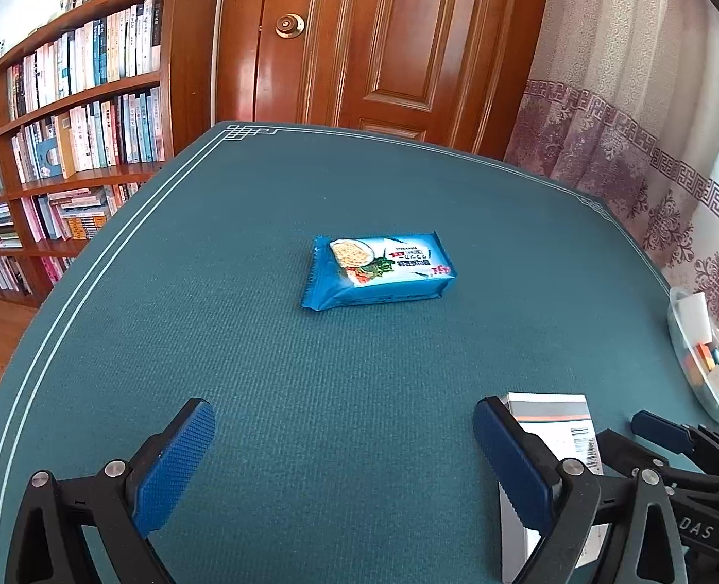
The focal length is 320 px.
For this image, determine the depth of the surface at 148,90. approx. 530 millimeters
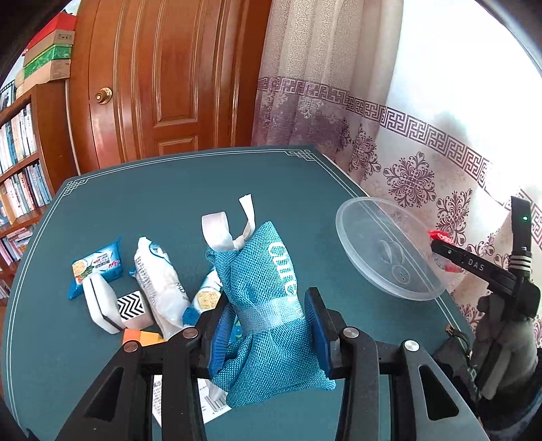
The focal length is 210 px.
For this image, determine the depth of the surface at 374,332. approx. 215 millimeters
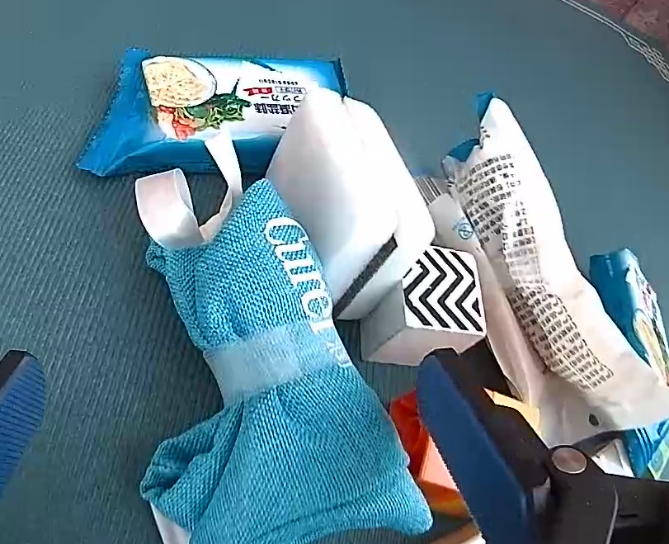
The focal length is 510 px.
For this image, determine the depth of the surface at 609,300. approx. 184 millimeters
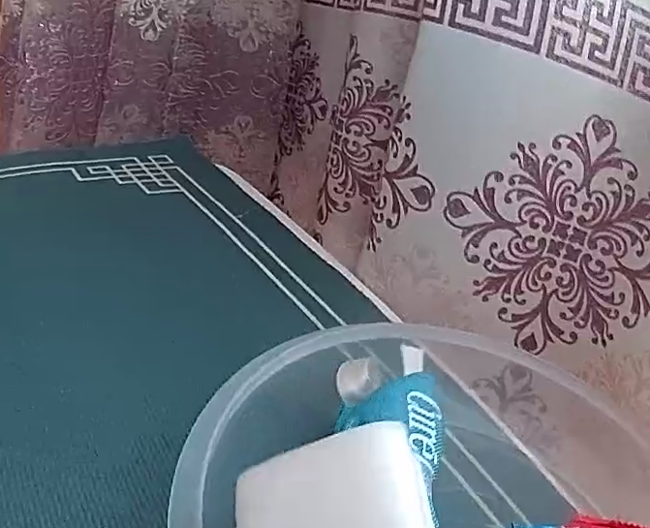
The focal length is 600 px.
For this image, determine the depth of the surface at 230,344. approx. 275 millimeters
